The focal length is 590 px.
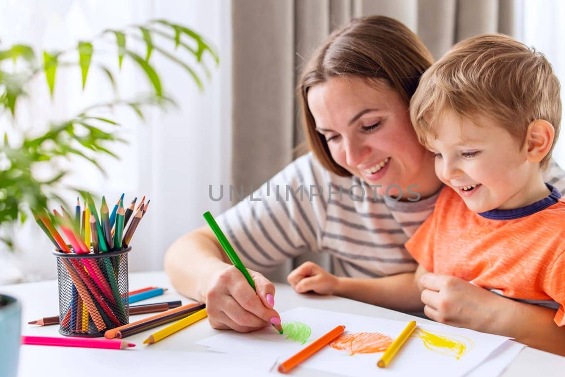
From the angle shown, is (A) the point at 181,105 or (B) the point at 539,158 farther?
(A) the point at 181,105

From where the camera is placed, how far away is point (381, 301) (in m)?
1.11

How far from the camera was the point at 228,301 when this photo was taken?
81cm

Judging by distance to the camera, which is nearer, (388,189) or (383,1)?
(388,189)

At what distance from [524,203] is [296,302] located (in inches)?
16.0

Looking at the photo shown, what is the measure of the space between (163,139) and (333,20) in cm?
59

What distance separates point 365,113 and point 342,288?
32 cm

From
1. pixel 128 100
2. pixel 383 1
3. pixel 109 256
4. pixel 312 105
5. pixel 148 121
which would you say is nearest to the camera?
pixel 128 100

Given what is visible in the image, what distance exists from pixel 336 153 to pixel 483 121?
314 millimetres

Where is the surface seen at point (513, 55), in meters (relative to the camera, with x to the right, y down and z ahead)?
(0.36, -0.21, 0.91)

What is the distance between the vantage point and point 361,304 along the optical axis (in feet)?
3.16

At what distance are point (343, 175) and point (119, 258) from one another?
55 cm

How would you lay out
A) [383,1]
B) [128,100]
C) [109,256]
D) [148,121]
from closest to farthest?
[128,100], [109,256], [148,121], [383,1]

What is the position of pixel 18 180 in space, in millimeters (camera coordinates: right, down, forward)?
(-200, -6, 461)

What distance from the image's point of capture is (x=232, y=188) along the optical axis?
1.55 m

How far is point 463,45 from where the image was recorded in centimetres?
98

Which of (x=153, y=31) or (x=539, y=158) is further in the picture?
(x=539, y=158)

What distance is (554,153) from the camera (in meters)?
2.25

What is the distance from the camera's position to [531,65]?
2.96 feet

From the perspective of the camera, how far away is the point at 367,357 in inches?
27.7

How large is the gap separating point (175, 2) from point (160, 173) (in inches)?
16.8

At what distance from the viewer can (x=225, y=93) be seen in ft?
5.16

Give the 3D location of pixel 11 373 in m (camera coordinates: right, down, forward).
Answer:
(-0.24, 0.16, 0.53)
